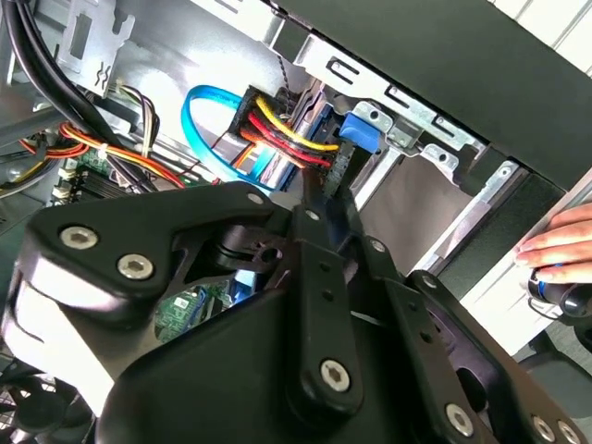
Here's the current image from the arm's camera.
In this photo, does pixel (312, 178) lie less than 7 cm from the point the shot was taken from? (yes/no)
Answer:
no
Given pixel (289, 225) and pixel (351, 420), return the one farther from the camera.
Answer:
pixel (289, 225)
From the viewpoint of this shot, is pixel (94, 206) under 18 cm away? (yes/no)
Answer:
yes
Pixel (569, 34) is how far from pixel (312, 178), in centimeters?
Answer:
27.0
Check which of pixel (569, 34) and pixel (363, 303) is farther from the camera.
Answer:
pixel (569, 34)
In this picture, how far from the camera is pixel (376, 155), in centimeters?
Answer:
16.3
